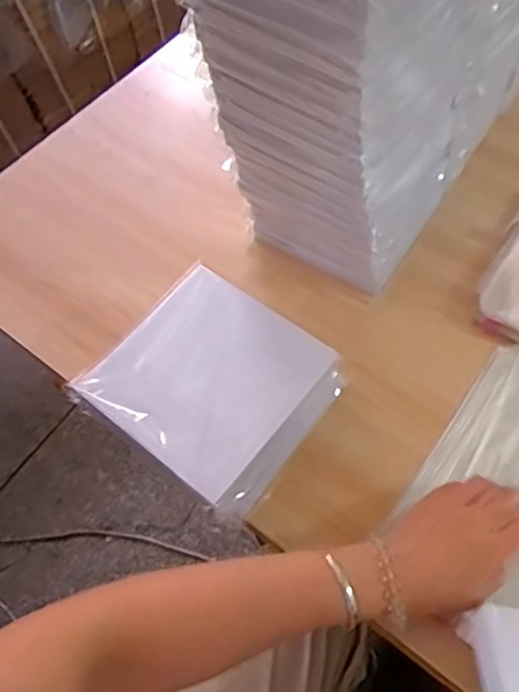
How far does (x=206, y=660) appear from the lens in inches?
15.31

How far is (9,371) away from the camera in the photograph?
1521 mm

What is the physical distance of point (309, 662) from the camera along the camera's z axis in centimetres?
54.4

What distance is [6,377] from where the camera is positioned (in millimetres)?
1518

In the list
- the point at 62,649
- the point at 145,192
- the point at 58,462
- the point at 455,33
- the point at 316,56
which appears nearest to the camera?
the point at 62,649

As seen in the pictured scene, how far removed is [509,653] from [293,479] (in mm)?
204

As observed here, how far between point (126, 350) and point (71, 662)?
229mm

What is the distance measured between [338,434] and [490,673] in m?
0.215

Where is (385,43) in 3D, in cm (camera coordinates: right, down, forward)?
(7.8, -18.7, 37.1)

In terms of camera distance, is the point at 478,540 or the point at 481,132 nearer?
the point at 478,540

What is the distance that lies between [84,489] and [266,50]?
1168mm

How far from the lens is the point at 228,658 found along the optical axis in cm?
39.7

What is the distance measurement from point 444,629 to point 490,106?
1.738ft

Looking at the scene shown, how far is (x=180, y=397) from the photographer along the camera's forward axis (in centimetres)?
48.4

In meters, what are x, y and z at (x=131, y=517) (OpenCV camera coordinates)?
(-0.274, 0.366, 1.354)

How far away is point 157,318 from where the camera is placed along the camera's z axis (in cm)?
52.3

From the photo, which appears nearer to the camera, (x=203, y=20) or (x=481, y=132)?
(x=203, y=20)

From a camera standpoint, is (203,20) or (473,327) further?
(473,327)

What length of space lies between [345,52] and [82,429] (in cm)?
121.3

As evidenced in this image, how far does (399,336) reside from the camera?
607 millimetres

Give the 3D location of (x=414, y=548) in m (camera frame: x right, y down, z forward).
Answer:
(0.109, 0.142, 0.435)

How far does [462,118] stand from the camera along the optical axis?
58.8 centimetres

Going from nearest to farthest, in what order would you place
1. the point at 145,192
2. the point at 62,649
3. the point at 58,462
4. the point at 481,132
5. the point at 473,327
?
the point at 62,649 < the point at 473,327 < the point at 481,132 < the point at 145,192 < the point at 58,462
